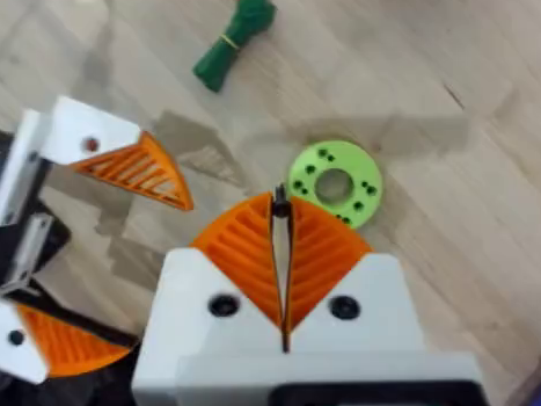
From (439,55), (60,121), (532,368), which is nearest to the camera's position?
(60,121)

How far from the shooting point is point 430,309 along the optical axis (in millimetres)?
436

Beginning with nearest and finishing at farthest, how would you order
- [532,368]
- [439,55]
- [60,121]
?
1. [60,121]
2. [439,55]
3. [532,368]

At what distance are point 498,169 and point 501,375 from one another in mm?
214

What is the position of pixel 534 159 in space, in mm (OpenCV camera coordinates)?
(251, -41, 400)

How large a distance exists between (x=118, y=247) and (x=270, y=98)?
0.225 metres

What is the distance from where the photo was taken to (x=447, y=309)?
17.08 inches

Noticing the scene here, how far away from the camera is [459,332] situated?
17.20 inches

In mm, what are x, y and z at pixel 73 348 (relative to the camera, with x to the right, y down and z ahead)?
(-127, 94, 276)

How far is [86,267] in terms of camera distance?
46.2 centimetres

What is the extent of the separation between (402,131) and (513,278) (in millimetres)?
186

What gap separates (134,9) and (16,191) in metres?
0.239

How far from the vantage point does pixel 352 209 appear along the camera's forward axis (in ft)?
1.345

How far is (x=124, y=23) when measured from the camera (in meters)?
0.410

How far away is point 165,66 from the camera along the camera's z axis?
0.414 metres

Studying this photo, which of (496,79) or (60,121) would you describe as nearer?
(60,121)

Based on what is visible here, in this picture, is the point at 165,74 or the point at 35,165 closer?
the point at 35,165

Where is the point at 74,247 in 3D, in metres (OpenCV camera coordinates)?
(-0.211, 0.048, 0.459)

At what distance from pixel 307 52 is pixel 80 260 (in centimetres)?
32.2

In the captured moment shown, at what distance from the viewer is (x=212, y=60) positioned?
0.381 metres

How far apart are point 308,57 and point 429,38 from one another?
0.368 feet

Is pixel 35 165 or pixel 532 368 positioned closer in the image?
pixel 35 165

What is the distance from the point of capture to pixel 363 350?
0.117m
